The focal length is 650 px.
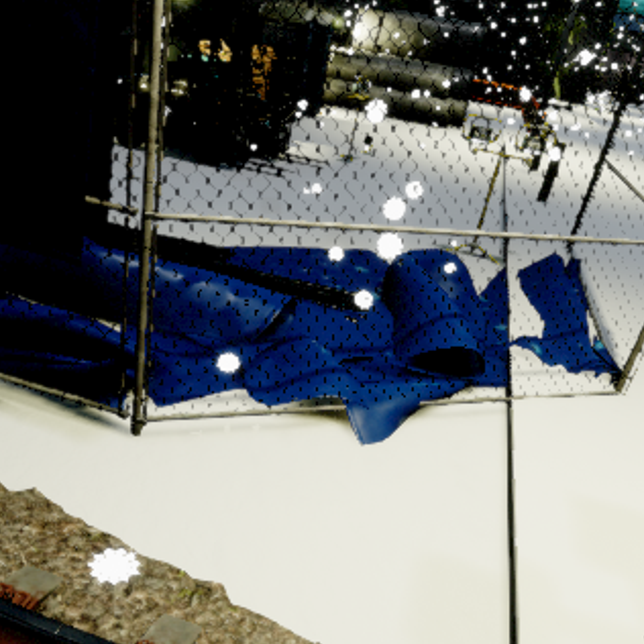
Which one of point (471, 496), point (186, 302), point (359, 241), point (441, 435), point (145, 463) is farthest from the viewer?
point (359, 241)

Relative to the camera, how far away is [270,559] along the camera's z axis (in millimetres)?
3518

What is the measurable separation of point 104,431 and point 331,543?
1.75 metres

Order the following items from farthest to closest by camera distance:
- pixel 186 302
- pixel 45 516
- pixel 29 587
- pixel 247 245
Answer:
pixel 247 245, pixel 186 302, pixel 45 516, pixel 29 587

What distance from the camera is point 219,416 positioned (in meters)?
4.51

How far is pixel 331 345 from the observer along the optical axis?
6120 millimetres

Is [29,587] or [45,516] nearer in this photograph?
[29,587]

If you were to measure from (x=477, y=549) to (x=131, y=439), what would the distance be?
2.36 meters

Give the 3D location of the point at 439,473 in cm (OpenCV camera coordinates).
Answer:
(82, 110, 461)

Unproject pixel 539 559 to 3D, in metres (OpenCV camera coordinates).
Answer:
(1.25, 1.39, 3.73)

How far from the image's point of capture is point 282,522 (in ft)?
12.5

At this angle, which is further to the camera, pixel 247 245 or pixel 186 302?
pixel 247 245

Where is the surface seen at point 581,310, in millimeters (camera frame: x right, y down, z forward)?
(2863, -70, 7493)

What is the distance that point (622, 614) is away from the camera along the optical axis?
344 cm

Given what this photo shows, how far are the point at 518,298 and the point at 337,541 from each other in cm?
515

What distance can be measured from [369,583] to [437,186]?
12295mm

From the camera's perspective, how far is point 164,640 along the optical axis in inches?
109

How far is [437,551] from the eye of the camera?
3845mm

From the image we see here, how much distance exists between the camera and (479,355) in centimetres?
597

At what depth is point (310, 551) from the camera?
11.9ft

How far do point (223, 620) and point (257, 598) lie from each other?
25cm

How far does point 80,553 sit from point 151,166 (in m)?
2.13

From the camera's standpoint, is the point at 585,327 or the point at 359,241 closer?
the point at 585,327
